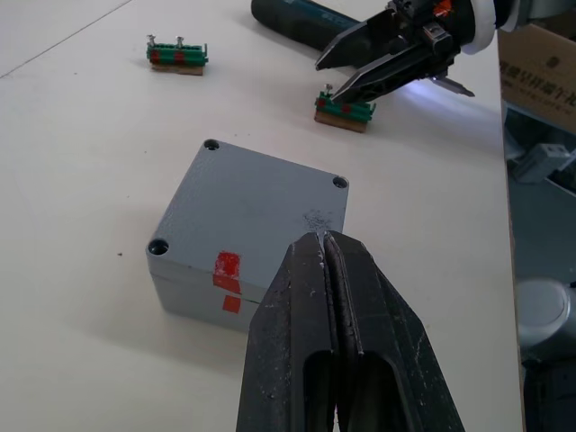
[request] Give me the difference in range between pixel (388,153) and pixel (247,166), the first being farther. (Unit: centimetres)
[reply] 11.3 centimetres.
[request] What's the camera's distance to pixel (555,400)? (Unit: centimetres)
[reply] 32.5 centimetres.
[request] Please report the distance between the lens and the lid @ (257,194). (Unit: centimetres)
[reply] 16.7 centimetres.
[request] Measure how far the lid @ (257,194) and pixel (247,166) are from each other. (Unit: centimetres)
[reply] 1.8 centimetres.
[request] Seen from the camera, which is farther off, pixel (561,287) or pixel (368,103)?
[reply] Pixel (561,287).
[request] what is distance of pixel (484,164) to the camera
(Unit: centimetres)
[reply] 31.0 centimetres.
[request] Tell me how far into the scene pixel (351,146) sits, measured from the camera. (Unit: centimetres)
[reply] 28.5 centimetres.
[request] What is the Euclidean distance between pixel (484,164) and pixel (555,400)? (Unit: centimetres)
[reply] 23.0 centimetres.
